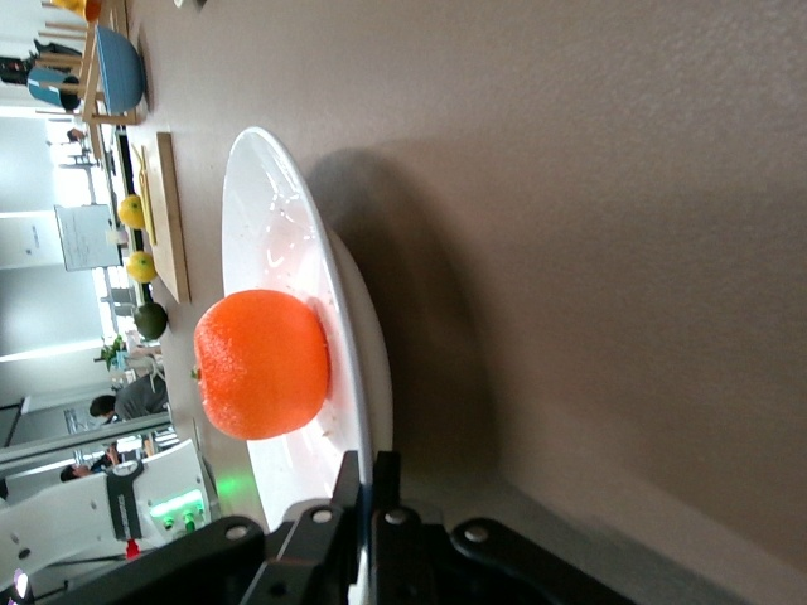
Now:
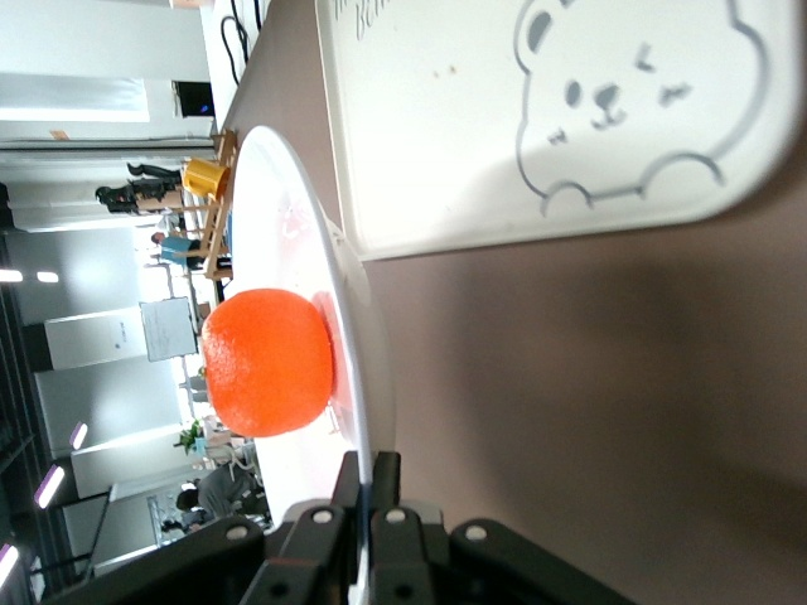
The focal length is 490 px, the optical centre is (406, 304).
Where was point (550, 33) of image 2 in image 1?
out of view
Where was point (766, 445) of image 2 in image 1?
out of view
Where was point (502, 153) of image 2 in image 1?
out of view
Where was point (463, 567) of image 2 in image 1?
on the gripper
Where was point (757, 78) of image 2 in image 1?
out of view
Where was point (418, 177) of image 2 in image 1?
out of view
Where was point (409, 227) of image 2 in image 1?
out of view
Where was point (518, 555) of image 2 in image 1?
on the gripper
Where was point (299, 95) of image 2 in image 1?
out of view
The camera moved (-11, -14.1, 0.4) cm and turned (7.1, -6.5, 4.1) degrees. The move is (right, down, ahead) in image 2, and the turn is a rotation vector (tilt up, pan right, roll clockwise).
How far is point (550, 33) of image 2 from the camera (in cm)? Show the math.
Same point in image 1: out of view, so can't triangulate
Depth by eye ~ 21.8 cm
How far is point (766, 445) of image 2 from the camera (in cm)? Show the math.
Same point in image 1: out of view, so can't triangulate
Depth by eye ~ 16.2 cm
